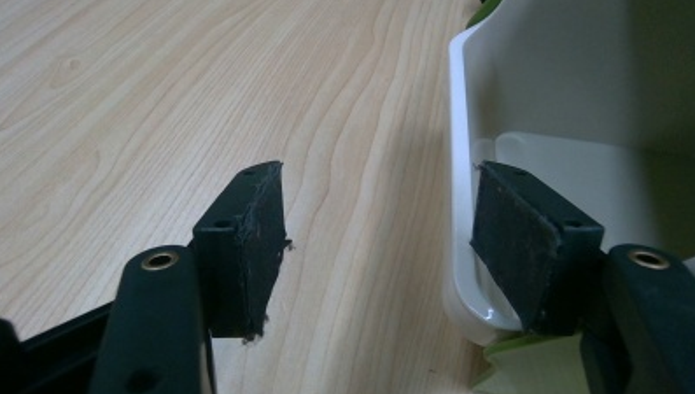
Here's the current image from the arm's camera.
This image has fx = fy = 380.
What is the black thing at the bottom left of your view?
It is one of the fingers of your gripper.
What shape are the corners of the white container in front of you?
The corners of the white container are rounded.
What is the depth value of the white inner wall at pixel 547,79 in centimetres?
20.0 centimeters
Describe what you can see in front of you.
A light wood-grain surface fills much of the view, with an open white container on the right that has some green at its edges. Two black gripper fingers with dark, worn pads reach in from the bottom left and bottom right. The right finger overlaps the container's near side in the view.
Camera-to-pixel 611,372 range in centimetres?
6.6 centimeters
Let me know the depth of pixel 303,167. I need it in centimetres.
21.2 centimeters
